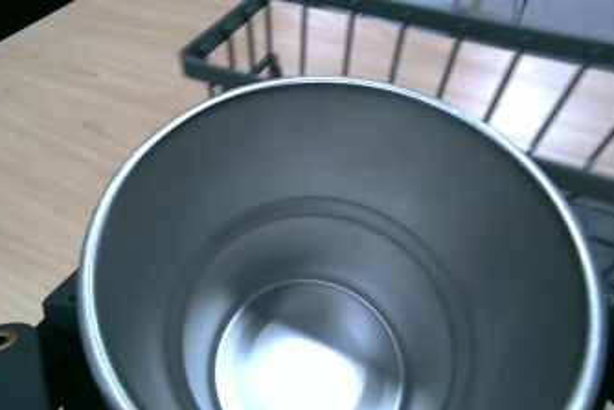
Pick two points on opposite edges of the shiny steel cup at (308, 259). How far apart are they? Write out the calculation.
Actual span ≈ 7.1 cm
Endpoints: (81, 261), (588, 258)
Span in pixels = √((588 − 81)² + (261 − 258)²) = 507 px
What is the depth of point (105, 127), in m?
0.299
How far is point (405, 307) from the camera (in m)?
0.098
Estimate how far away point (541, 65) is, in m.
0.338
